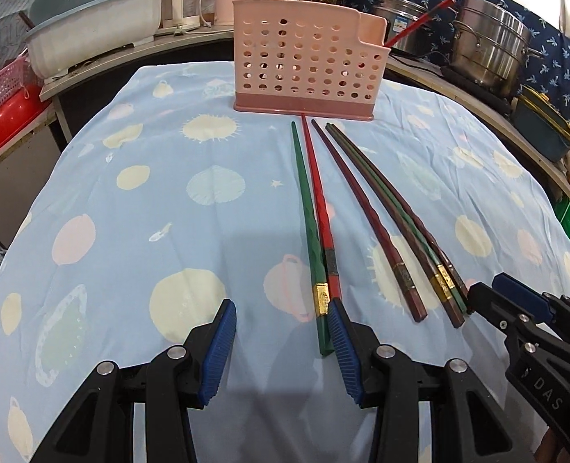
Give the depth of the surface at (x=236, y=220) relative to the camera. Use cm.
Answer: 17.4 centimeters.
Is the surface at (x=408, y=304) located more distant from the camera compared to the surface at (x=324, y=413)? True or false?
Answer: True.
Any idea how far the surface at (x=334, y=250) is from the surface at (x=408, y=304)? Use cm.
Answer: 6.0 centimeters.
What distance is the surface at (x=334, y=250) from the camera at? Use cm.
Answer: 16.0 centimeters.
